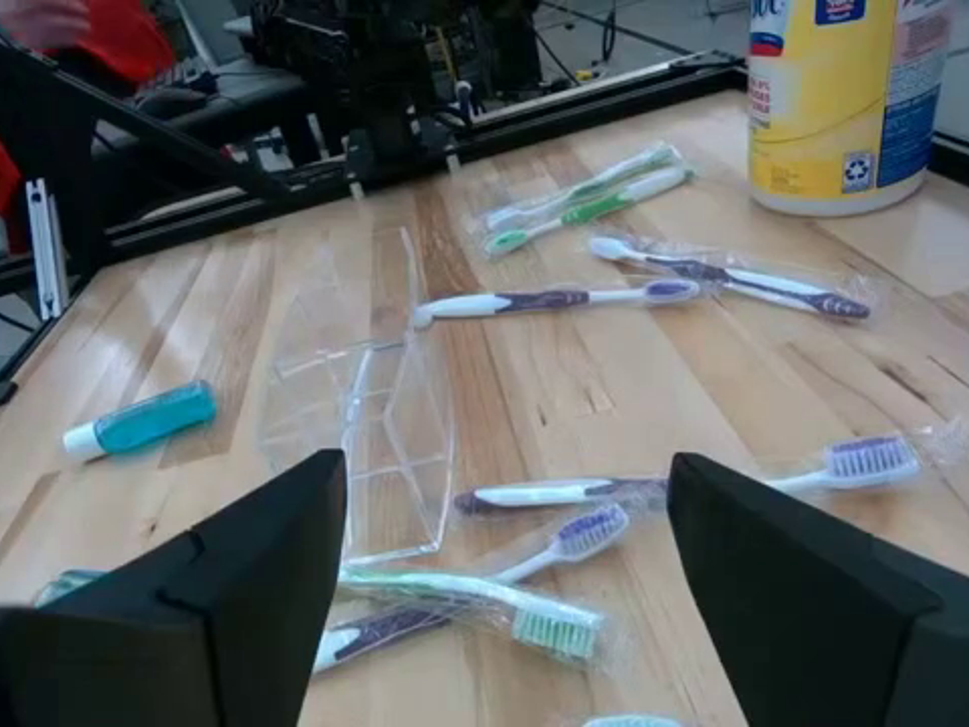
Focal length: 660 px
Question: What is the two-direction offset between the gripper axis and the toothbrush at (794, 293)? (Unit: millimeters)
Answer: 180 millimeters to the right, 34 millimeters down

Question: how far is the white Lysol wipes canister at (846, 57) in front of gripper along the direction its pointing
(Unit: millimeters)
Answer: Approx. 315 millimeters

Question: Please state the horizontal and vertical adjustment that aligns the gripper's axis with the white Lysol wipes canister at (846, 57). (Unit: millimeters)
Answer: 216 millimeters to the right, 90 millimeters up

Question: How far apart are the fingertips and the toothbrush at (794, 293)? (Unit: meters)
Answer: Approx. 0.317 meters

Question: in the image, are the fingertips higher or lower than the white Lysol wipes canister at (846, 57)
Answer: Lower

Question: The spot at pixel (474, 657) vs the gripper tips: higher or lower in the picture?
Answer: Lower

